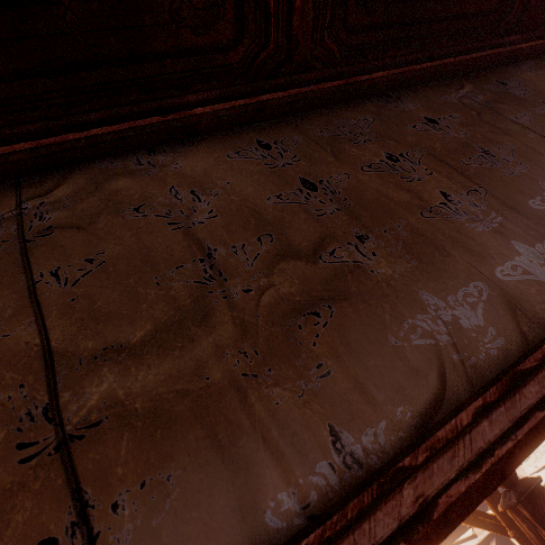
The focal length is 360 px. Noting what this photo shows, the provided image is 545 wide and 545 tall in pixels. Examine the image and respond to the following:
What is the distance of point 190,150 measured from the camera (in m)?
1.53

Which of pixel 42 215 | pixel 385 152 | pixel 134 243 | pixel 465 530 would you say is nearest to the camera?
pixel 134 243

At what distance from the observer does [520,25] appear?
243cm

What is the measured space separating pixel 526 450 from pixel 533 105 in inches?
81.0

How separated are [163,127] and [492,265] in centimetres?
135

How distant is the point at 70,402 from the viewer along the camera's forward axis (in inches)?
33.1

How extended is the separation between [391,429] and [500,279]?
2.07 ft

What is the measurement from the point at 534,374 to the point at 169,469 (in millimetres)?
807

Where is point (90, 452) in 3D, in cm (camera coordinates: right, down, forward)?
(-37, 37, 77)

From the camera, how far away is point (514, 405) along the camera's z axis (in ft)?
2.34

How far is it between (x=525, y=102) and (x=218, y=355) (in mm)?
2224

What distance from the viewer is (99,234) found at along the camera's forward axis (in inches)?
46.9

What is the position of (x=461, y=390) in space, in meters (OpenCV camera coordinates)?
(0.46, 0.29, 0.84)

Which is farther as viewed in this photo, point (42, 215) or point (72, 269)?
point (42, 215)

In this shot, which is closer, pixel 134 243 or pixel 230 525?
pixel 230 525

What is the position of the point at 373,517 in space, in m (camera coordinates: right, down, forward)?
(0.17, 0.41, 0.59)

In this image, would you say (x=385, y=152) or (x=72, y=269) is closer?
(x=72, y=269)

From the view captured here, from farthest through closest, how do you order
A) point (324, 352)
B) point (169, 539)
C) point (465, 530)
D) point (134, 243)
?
1. point (465, 530)
2. point (134, 243)
3. point (324, 352)
4. point (169, 539)

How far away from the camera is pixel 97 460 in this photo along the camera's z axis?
0.76 metres

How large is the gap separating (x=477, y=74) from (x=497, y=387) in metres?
2.26

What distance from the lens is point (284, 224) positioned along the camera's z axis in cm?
123

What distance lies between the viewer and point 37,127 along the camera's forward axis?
144cm

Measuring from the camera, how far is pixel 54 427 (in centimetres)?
81
